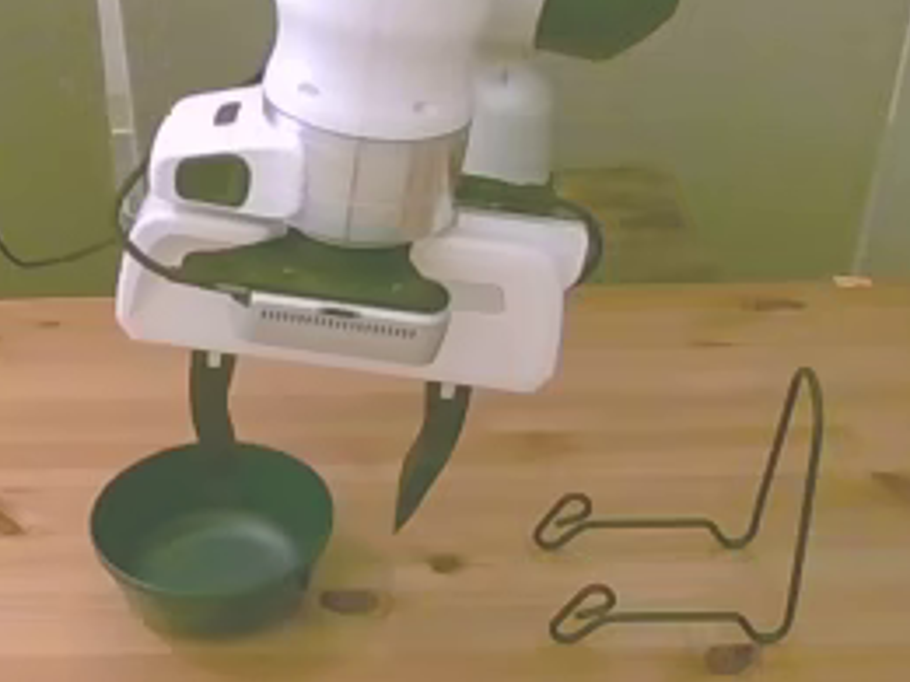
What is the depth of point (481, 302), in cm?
59.9
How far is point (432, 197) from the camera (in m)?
0.56
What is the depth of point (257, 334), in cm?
61.6
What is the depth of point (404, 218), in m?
0.56
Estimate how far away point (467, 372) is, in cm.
61.6
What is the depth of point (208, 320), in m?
0.61
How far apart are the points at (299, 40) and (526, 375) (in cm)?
18.4
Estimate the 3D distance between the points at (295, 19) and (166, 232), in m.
0.11
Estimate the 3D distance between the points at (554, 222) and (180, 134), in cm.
16.3
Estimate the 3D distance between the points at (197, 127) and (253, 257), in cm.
6.1
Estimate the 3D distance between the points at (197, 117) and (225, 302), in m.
0.08
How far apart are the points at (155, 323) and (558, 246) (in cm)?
18.0
